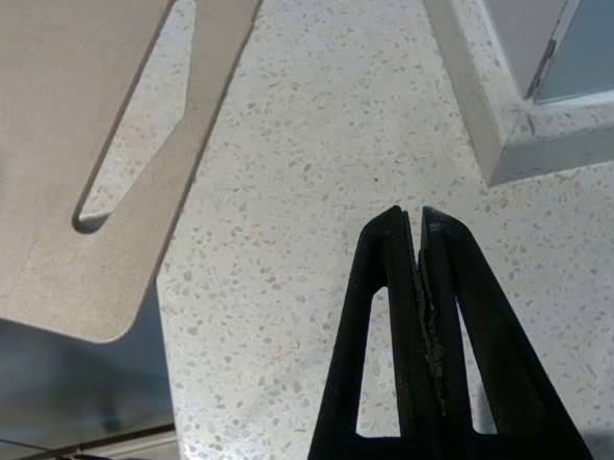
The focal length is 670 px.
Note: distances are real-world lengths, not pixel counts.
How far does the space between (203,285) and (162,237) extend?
31mm

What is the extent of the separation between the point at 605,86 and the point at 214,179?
0.589 feet

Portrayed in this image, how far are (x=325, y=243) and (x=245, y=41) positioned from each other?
122 mm

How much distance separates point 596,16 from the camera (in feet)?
0.751

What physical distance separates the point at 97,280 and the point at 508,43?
0.208 meters

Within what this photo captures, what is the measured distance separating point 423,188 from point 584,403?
0.119 metres

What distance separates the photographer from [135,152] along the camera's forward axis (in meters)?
0.336

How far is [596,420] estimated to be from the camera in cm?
27.1

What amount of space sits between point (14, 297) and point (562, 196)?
257mm

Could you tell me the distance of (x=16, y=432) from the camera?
850mm

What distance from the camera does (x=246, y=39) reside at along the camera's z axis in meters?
0.358

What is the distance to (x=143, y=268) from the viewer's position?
1.022 feet

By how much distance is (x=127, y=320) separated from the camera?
0.302 m

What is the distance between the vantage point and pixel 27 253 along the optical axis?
0.320 metres

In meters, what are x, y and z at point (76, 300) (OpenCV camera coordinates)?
(-0.103, 0.032, 0.309)

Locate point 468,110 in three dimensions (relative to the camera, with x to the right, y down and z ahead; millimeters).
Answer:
(76, -56, 317)

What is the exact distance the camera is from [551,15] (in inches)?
9.27

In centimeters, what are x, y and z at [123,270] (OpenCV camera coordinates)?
(-8.3, 1.9, 31.2)
